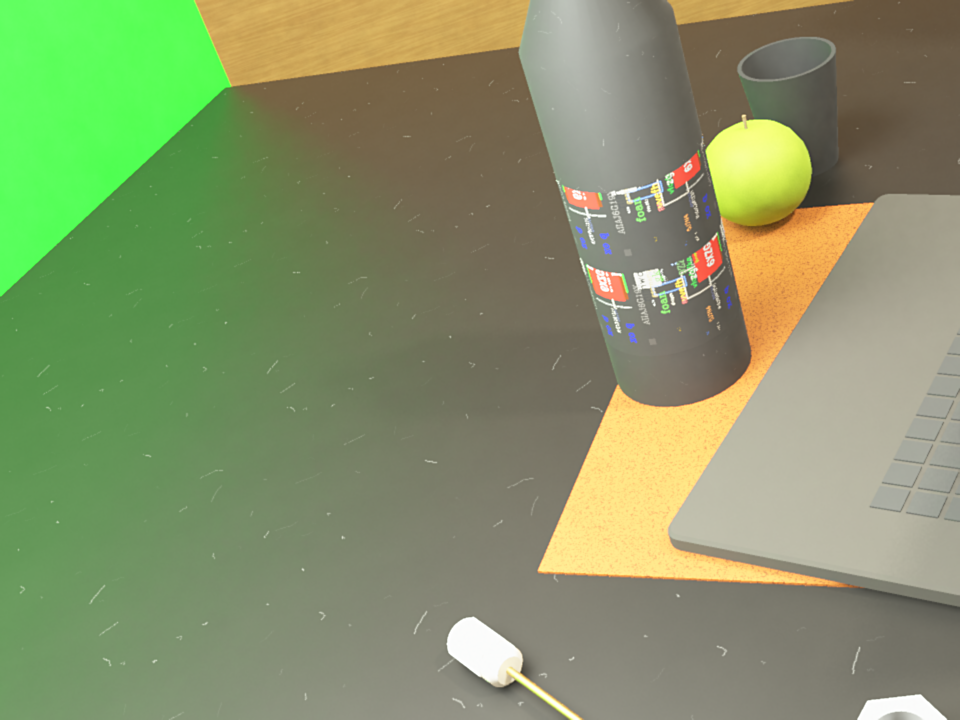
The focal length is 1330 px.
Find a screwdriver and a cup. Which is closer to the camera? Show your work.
Screwdriver: pixel (495, 660), depth ≈ 67.0 cm
Cup: pixel (797, 94), depth ≈ 96.3 cm
Depths: 67.0 < 96.3
Answer: screwdriver
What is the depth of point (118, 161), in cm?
143.3
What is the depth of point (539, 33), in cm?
71.5
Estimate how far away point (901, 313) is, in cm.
81.5
